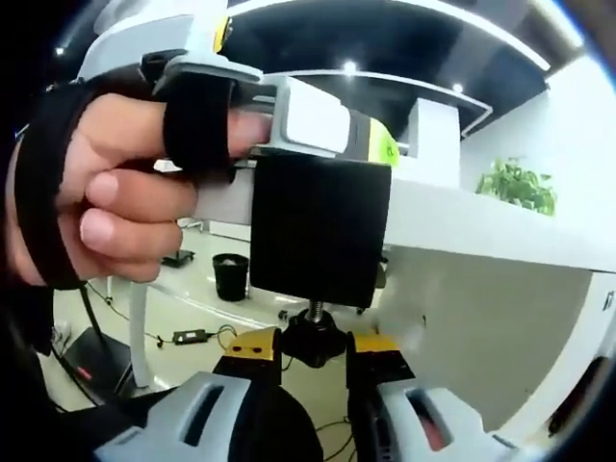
Determine whether pixel (449, 148) or the black clamp @ (320, 229) is closer to the camera.
=> The black clamp @ (320, 229).
Of pixel (455, 142) and pixel (332, 148), which sits deeper in the scene?
=> Pixel (455, 142).
Does pixel (342, 319) lie farther from the camera than pixel (331, 390)? Yes or no?
=> Yes.
